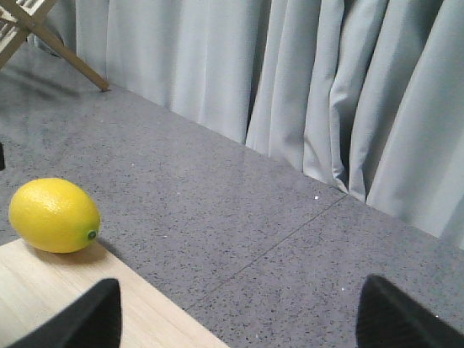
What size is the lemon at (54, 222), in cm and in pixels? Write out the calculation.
Actual span: about 6.7 cm
Edge pixels: (54, 178), (54, 252)
Apparent span = 252 - 178 = 74 px
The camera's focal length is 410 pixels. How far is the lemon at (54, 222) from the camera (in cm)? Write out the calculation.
Distance = focal length * actual span / apparent span = 410 * 6.7 / 74 = 37.1 cm
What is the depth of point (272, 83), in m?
0.621
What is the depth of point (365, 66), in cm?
52.3
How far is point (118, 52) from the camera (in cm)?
82.6
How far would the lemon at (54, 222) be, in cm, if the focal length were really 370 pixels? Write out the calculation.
Distance = focal length * actual span / apparent span = 370 * 6.7 / 74 = 33.5 cm
